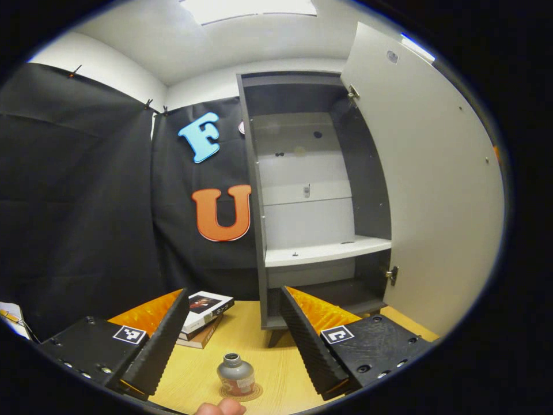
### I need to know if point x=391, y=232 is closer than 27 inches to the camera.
yep

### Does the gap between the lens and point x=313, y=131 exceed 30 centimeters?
yep

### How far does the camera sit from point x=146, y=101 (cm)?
~83.8 centimeters

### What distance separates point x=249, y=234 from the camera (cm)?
~82.9 centimeters

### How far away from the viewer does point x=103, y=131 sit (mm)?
~529 millimeters

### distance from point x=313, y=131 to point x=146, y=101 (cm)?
~114.6 centimeters

